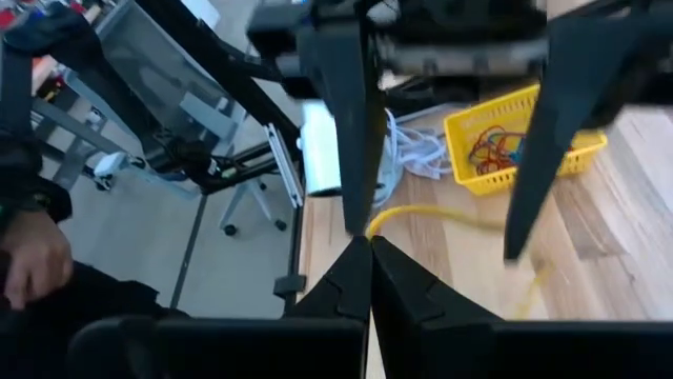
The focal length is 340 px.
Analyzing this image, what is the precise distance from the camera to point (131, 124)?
0.641 m

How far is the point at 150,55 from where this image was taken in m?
1.390

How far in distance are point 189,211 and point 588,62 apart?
256.0 cm

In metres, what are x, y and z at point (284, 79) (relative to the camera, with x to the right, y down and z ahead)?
(-0.028, -0.059, 0.181)

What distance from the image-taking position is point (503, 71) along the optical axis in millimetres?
139

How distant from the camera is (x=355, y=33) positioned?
0.128 metres

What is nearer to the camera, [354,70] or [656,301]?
[354,70]

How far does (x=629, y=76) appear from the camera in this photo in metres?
0.111

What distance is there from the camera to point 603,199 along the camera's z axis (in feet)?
1.211

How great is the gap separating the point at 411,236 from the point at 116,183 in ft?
12.260

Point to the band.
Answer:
[442,215]

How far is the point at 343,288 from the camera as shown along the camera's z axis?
7.0 cm

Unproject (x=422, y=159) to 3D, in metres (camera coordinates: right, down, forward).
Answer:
(0.111, -0.041, 0.445)

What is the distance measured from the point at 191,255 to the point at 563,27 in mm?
2294

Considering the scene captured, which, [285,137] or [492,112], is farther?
[285,137]

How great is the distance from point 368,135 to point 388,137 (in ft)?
1.208

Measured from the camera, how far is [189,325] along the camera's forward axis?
0.115 ft
